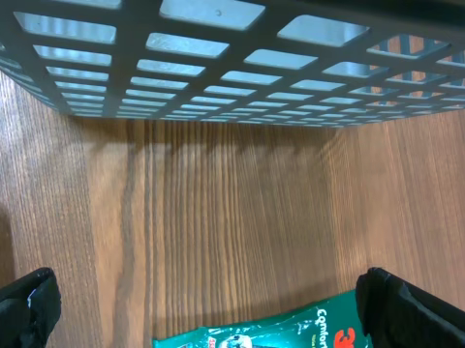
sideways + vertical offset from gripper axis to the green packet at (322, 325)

It's 12.2 centimeters right and 23.0 centimeters down in the gripper's frame.

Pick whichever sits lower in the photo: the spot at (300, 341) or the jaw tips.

The spot at (300, 341) is lower in the photo.

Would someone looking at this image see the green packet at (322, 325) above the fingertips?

No.

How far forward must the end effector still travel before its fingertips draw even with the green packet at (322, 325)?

16.7 centimeters along the approach axis.

